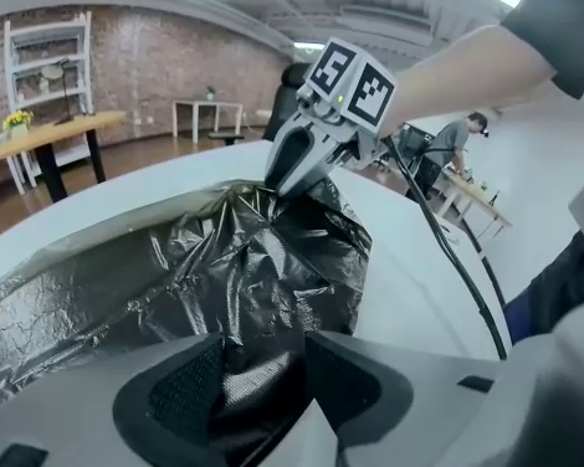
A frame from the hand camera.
Q1. Depth of the point at x=265, y=91 from the viewer in m?
A1. Roughly 4.76 m from the viewpoint.

Q2. Distance between the point at x=290, y=193 and the point at x=242, y=97 please
[m]
A2. Around 5.45 m.

Q3. Give me the direct distance from the point at x=225, y=108 to the point at x=103, y=193. [m]
A3. 4.96 m

Q4. Need depth of the point at x=290, y=193 from the camera. [m]
A4. Approximately 0.24 m.

